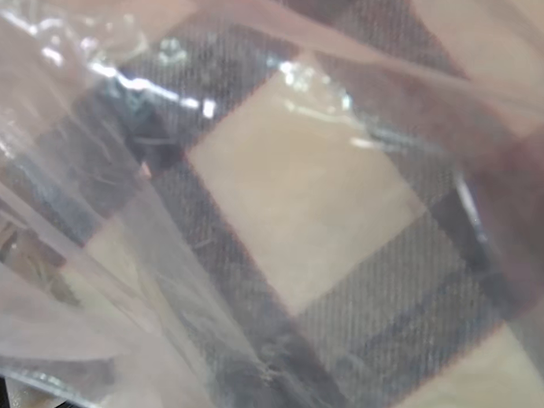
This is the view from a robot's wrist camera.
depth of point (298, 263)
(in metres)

I'd say 0.173 m.

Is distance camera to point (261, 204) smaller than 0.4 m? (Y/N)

Y

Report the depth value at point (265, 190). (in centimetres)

17.2 cm from the camera.

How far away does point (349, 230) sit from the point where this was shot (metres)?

Roughly 0.179 m from the viewpoint.

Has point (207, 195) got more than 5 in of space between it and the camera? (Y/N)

Y

